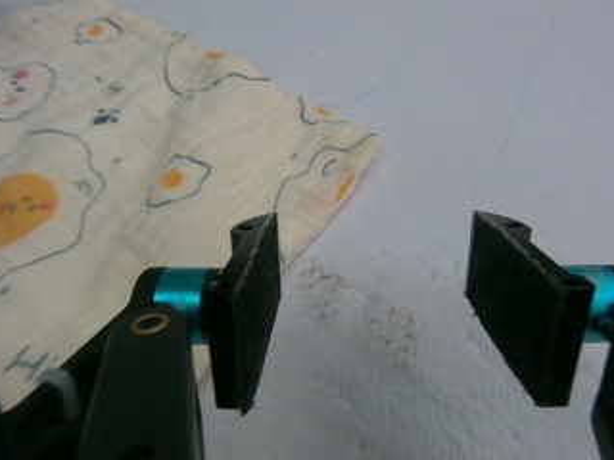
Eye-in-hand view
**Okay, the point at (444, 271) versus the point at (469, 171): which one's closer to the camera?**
point at (444, 271)

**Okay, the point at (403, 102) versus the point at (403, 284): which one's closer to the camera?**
point at (403, 284)

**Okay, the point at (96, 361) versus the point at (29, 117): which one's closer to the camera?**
point at (96, 361)

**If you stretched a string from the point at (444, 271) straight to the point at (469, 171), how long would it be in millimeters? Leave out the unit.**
54

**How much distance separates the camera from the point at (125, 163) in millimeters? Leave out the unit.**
204

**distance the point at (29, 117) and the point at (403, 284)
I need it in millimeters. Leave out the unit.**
217

